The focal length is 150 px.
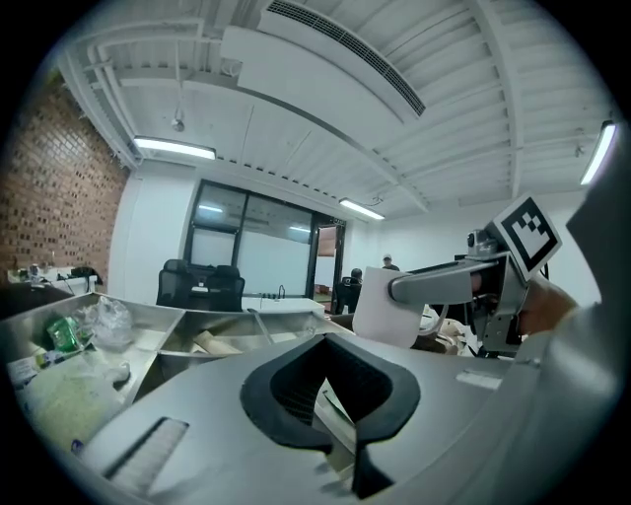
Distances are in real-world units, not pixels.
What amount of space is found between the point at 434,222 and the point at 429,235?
295mm

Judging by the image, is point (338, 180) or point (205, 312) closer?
point (205, 312)

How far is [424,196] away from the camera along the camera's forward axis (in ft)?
8.317

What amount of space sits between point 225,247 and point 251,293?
1.040m

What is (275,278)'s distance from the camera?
9.914 ft

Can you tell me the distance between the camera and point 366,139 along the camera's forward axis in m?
1.541

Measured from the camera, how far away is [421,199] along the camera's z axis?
2.522 meters

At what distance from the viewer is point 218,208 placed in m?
2.470

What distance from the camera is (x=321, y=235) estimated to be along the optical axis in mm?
3969

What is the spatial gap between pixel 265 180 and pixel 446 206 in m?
3.643

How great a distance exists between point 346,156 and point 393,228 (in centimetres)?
230.8

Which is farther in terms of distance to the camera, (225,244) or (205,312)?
(225,244)

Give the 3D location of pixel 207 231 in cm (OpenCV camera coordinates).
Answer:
(-204.1, -40.2, 238.7)

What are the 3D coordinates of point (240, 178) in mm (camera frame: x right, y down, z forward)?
(-1409, -1369, 2369)

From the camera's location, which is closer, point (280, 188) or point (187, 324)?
point (187, 324)

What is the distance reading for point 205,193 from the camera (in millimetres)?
2335

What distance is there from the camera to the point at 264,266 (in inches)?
114.58
